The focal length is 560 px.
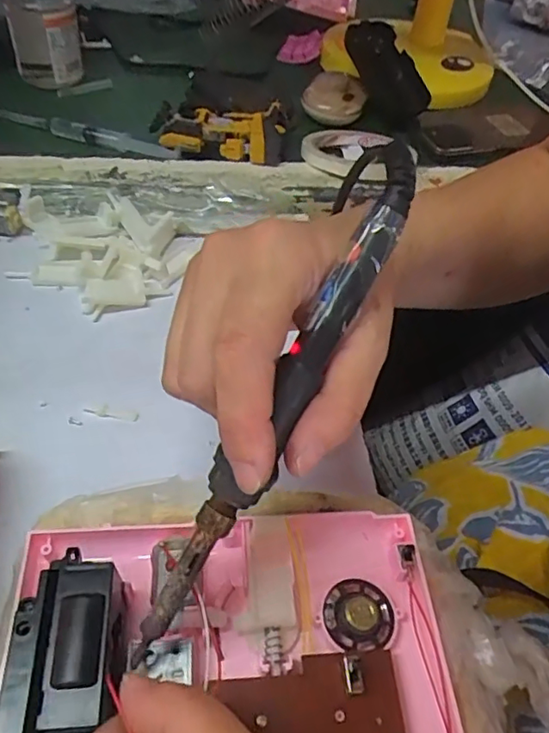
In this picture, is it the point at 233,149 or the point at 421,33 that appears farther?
the point at 421,33

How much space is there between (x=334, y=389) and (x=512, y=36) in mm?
832

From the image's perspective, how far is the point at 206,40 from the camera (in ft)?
1.728

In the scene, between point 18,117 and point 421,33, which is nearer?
point 18,117

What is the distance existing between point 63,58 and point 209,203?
0.813 ft

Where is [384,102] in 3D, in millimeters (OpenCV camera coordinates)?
(108, -260, 553)

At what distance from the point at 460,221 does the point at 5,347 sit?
0.273 meters

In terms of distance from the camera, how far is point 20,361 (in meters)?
0.331

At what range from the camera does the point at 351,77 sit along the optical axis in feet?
1.897

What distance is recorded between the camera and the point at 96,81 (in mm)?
557

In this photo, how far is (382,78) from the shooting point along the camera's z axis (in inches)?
22.07

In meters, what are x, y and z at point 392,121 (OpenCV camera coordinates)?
(0.114, -0.236, 0.540)

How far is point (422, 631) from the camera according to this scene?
0.752 ft

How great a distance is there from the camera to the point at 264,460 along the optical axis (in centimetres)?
17.6

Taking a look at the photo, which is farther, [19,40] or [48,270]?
[19,40]

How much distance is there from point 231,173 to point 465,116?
276 mm

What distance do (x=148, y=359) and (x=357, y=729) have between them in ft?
0.713

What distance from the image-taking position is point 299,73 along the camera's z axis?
0.638 m

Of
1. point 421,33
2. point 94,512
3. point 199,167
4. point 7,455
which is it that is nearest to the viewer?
point 94,512

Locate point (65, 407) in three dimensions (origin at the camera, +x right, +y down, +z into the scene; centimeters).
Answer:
(-11.8, 2.3, 31.7)

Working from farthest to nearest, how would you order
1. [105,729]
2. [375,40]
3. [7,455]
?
1. [375,40]
2. [7,455]
3. [105,729]

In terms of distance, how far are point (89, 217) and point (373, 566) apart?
319 mm

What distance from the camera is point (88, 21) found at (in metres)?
0.619
